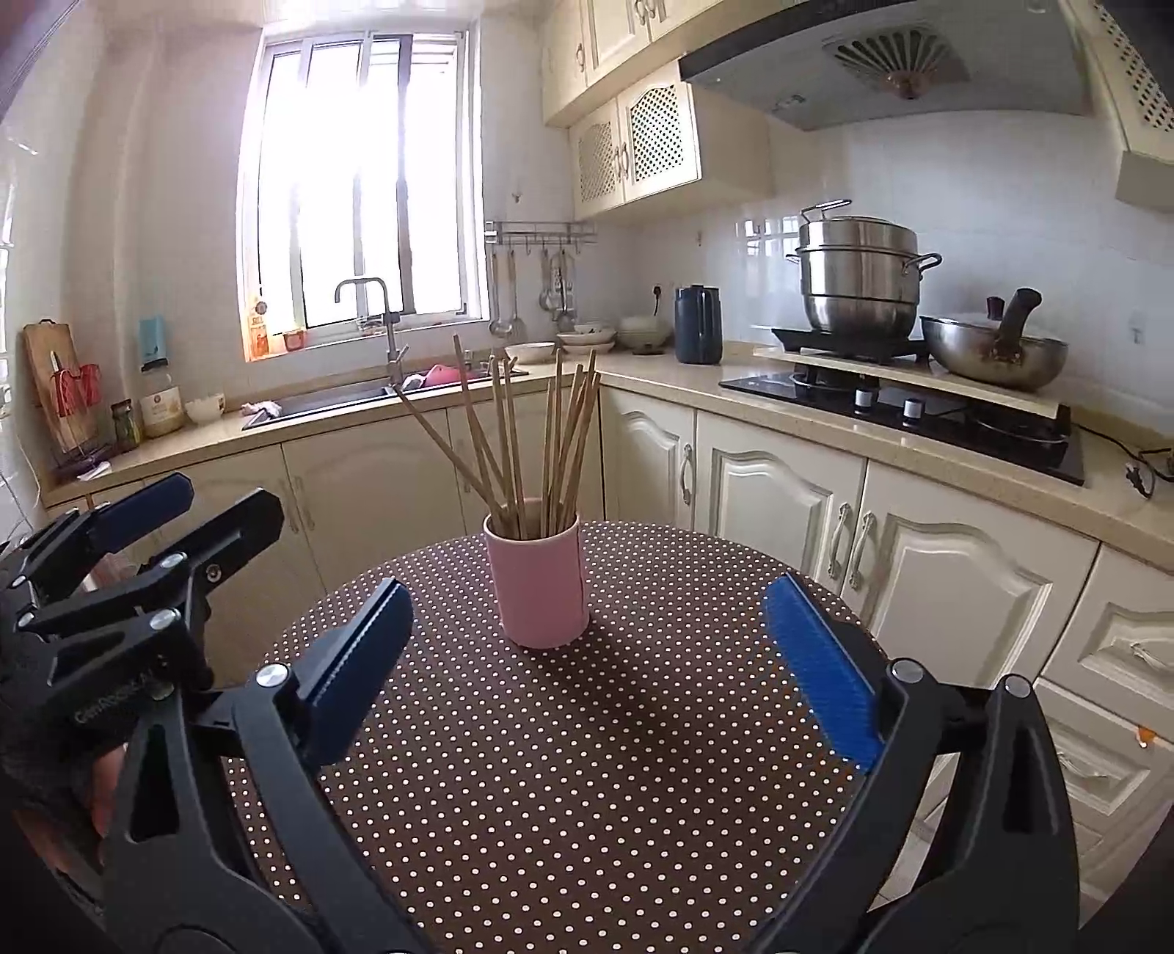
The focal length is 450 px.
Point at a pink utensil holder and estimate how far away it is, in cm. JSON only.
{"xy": [540, 581], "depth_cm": 34.7}
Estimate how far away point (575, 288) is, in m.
1.77
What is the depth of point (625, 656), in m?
0.35
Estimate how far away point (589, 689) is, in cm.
32.0
